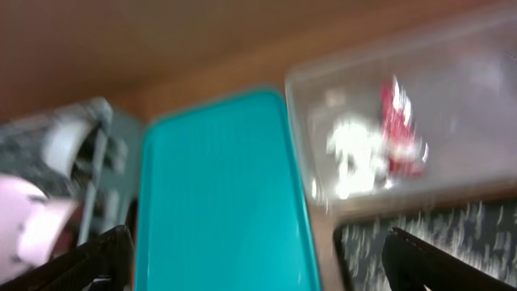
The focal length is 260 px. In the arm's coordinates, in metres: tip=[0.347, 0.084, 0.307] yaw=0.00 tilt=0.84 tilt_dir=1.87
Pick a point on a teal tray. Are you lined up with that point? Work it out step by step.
Teal tray: pixel (224, 241)
Spot straight below the gripper: (325, 245)
Error right in the picture ~ -0.158 m
Error up in the picture ~ 0.005 m
Picture right, in the arm's axes = (cos(yaw), sin(yaw)) = (cos(0.00), sin(0.00)) = (1.000, 0.000)
Picture up, in the arm's axes = (-sin(yaw), cos(yaw)) = (0.000, 1.000)
Move = error right * picture right + error up * picture up = -0.158 * (1.000, 0.000) + 0.005 * (0.000, 1.000) = (-0.158, 0.005) m
Target = tip + move = (0.347, 0.084) + (-0.158, 0.005) = (0.189, 0.089) m
Length of the move = sqrt((-0.158)**2 + 0.005**2) = 0.158 m
Lined up (within 0.02 m)? 0.158 >= 0.02, so no
